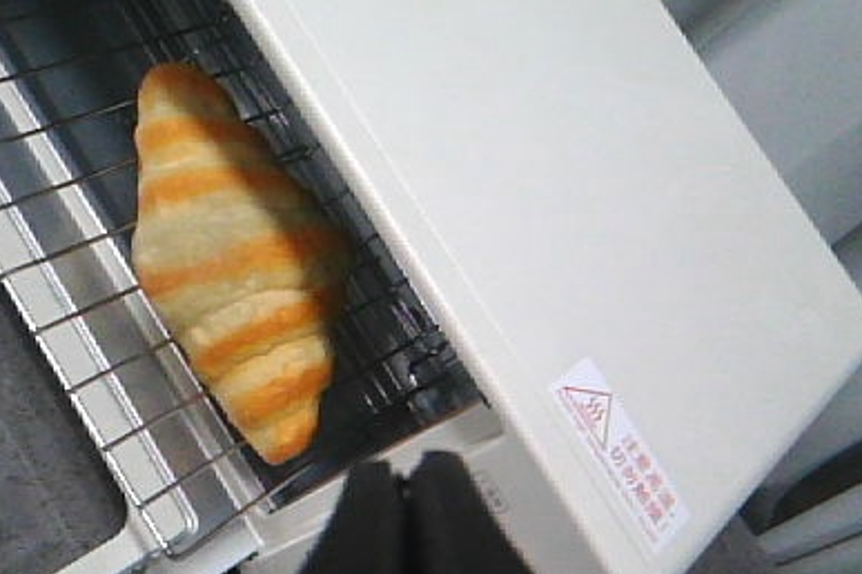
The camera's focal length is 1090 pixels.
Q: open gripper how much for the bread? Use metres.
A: 0.068
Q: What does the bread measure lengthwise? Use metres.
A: 0.122
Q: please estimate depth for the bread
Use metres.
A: 0.384
